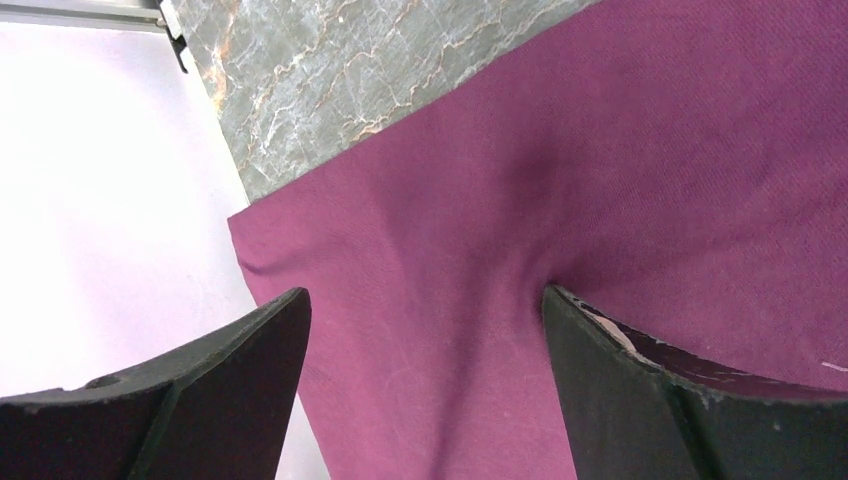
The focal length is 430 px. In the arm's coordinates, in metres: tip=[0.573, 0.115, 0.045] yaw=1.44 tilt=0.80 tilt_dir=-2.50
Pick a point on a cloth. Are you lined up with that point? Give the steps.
Cloth: pixel (622, 170)
Going straight down, the gripper lands at: (461, 272)
Error right in the picture ≈ 0.053 m
Error up in the picture ≈ 0.045 m
Picture right, in the arm's axes = (cos(yaw), sin(yaw)) = (cos(1.44), sin(1.44)) = (0.130, 0.991)
Picture up, in the arm's axes = (-sin(yaw), cos(yaw)) = (-0.991, 0.130)
Move = error right × picture right + error up × picture up = 0.053 × (0.130, 0.991) + 0.045 × (-0.991, 0.130) = (-0.038, 0.058) m
New position = tip + move = (0.573, 0.115) + (-0.038, 0.058) = (0.535, 0.173) m
Distance to move = √((-0.038)² + 0.058²) = 0.069 m
Lined up (within 0.02 m)? 0.069 ≥ 0.02, so no
